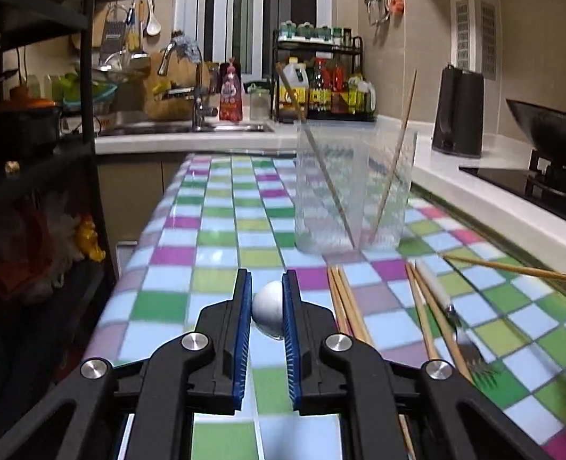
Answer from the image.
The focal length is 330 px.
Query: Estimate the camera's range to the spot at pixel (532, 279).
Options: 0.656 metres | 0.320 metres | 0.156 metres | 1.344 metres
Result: 0.320 metres
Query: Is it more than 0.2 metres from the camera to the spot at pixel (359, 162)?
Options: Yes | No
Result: Yes
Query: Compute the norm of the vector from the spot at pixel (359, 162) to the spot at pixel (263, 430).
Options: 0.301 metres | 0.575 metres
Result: 0.301 metres
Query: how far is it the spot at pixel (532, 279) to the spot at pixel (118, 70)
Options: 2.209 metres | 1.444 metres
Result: 1.444 metres
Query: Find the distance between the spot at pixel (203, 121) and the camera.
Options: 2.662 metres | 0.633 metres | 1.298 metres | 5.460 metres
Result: 1.298 metres
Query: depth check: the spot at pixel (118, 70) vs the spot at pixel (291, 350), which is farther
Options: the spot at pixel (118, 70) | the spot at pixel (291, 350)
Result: the spot at pixel (118, 70)
